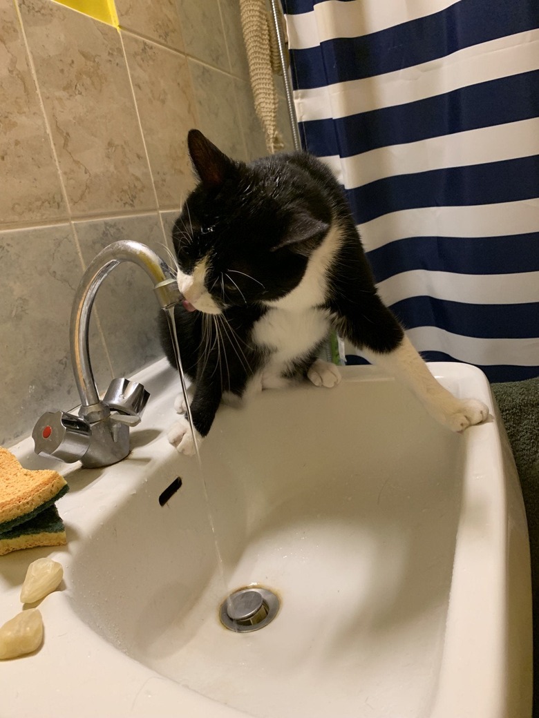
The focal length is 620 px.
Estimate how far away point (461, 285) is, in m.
0.83
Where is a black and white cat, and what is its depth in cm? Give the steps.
Position in the image: (279, 288)
Edges: (190, 132), (451, 429)
Apparent span = sqrt((451 - 190)^2 + (429 - 132)^2) = 395 px
True span ≈ 40.6 cm
Depth = focal length * true span / apparent span = 620 * 40.6 / 395 = 63.7 cm
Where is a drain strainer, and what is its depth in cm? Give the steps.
Position in the image: (249, 609)
Edges: (220, 618), (278, 599)
Apparent span = sqrt((278 - 220)^2 + (618 - 599)^2) = 61 px
True span ≈ 5.7 cm
Depth = focal length * true span / apparent span = 620 * 5.7 / 61 = 57.9 cm
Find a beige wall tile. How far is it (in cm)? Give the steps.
Position in the image: (164, 114)
Edges: (150, 42), (177, 206)
Apparent span = sqrt((177 - 150)^2 + (206 - 42)^2) = 166 px
True span ≈ 21.0 cm
Depth = focal length * true span / apparent span = 620 * 21.0 / 166 = 78.4 cm
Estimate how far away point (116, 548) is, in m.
0.52
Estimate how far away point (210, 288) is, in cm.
59.3
